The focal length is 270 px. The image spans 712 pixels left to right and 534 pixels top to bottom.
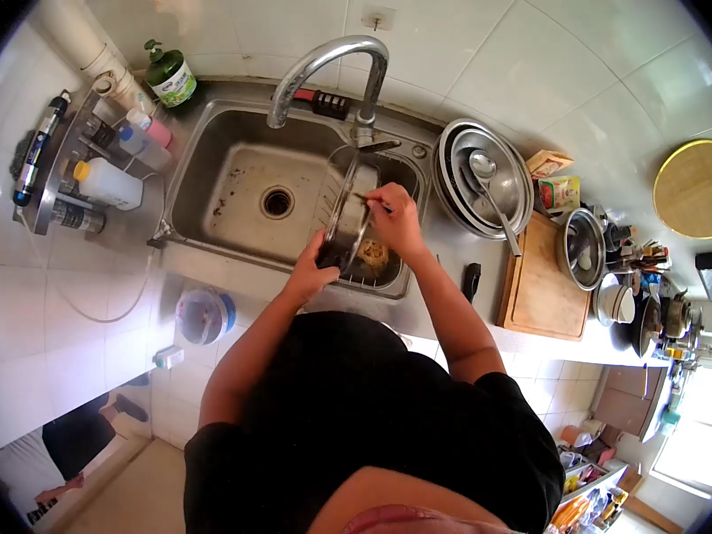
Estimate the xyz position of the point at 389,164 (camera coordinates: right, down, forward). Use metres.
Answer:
(0.108, -0.334, 0.840)

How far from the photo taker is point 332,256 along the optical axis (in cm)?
45.0

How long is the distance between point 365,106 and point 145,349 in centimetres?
144.6

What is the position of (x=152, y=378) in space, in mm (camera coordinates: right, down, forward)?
(-1346, 721, 1305)

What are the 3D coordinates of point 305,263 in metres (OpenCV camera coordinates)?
(-0.082, -0.007, 0.442)

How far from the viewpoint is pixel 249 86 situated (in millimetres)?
636

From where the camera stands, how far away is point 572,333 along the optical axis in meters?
0.65

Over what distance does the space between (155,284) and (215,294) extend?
1.279ft

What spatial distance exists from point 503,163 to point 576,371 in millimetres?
2234

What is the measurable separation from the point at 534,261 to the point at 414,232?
471 mm

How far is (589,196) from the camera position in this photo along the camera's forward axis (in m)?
0.66

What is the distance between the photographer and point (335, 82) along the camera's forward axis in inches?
22.05

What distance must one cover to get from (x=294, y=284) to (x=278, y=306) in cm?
4.3

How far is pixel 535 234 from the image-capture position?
0.64 m

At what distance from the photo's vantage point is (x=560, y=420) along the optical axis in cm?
162.1

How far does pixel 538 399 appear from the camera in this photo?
1.62 m

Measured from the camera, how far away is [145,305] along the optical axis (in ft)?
3.38

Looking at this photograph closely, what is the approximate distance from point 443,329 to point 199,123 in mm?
787
